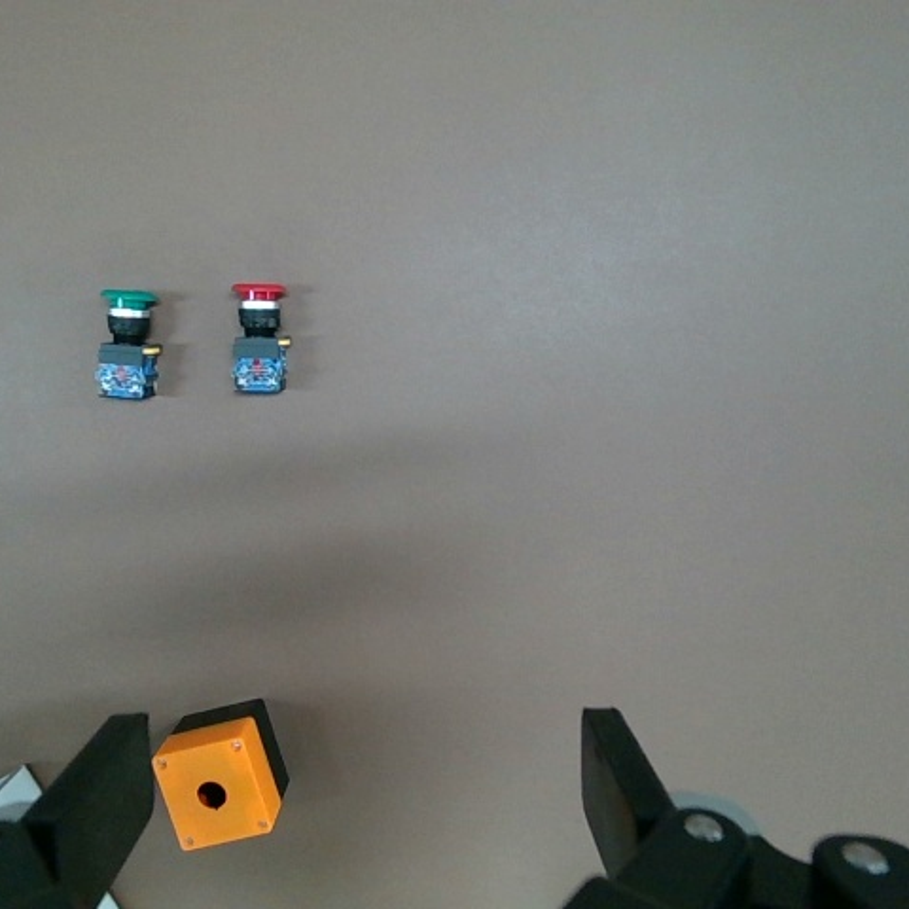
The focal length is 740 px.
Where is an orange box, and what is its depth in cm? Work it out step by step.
Pixel: (218, 766)
Edge pixels: (200, 712), (242, 837)
Apparent span = sqrt((242 - 200)**2 + (837 - 712)**2) = 132 px
Physical span ~ 10.0 cm
Depth = focal length * physical span / apparent span = 740 * 10.0 / 132 = 56.1 cm
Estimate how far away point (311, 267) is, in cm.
53.9
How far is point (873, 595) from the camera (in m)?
0.553
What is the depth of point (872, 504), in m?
0.543
